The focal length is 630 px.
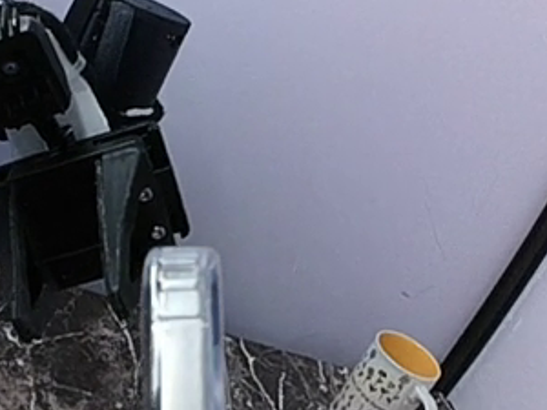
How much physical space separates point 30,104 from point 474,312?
2.700ft

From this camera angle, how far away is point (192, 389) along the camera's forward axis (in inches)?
3.07

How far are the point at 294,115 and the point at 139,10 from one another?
42.7 cm

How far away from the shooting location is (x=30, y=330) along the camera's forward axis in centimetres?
23.3

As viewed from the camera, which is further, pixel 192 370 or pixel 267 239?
pixel 267 239

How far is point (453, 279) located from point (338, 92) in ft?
1.128

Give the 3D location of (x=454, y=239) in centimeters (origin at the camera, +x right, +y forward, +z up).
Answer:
(25.9, 86.7, -4.8)

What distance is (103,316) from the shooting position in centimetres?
68.8

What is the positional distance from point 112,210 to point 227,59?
476mm

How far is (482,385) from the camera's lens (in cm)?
89.3

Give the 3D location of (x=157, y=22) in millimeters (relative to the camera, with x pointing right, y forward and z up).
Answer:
(-63, 335, 102)

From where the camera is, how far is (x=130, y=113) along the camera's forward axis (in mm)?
355

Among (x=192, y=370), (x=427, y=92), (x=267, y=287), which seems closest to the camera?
(x=192, y=370)

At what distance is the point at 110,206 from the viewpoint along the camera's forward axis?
0.831 feet

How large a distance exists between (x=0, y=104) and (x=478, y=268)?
0.787 meters

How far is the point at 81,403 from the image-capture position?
21.44 inches

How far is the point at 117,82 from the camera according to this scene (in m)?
0.339

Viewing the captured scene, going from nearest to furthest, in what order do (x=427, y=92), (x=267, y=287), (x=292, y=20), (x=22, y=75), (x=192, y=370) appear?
(x=192, y=370), (x=22, y=75), (x=292, y=20), (x=427, y=92), (x=267, y=287)

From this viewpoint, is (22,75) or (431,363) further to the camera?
(431,363)

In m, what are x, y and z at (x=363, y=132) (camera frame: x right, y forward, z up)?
(0.113, 0.770, 0.090)

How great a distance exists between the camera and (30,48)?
0.235m

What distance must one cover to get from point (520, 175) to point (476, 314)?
0.228 meters
